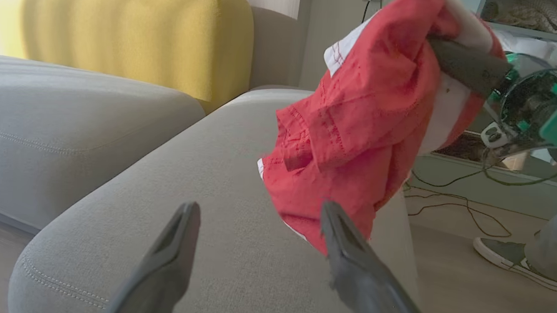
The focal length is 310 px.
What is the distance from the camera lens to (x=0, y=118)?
2.211 feet

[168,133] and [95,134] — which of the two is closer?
[95,134]

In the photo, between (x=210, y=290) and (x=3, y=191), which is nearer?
(x=210, y=290)

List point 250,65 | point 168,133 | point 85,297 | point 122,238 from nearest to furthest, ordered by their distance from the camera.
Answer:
point 85,297 < point 122,238 < point 168,133 < point 250,65

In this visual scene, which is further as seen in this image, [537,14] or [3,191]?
[537,14]

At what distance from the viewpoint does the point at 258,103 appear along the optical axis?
93.0 cm

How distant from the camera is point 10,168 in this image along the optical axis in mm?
648

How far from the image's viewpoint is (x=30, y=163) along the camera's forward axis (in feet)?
2.080

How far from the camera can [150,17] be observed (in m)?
1.037

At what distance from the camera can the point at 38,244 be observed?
38.5 centimetres

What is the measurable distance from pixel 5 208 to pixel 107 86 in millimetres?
424

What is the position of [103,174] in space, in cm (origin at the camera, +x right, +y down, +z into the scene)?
(-39.4, 4.0, 67.7)

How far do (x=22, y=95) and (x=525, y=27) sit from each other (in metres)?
1.689

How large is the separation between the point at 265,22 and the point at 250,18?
0.139 m

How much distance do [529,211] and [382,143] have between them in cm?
154.7

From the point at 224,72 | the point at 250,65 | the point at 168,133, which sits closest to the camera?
the point at 168,133

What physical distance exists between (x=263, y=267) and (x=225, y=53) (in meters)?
0.876

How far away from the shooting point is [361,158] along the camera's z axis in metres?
0.213

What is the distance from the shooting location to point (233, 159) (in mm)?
596

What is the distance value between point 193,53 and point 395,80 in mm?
970

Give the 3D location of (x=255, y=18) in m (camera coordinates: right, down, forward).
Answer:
(-0.098, -0.577, 1.309)

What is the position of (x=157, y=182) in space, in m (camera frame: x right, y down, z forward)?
(-0.199, 0.043, 0.498)

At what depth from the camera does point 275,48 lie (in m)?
1.354
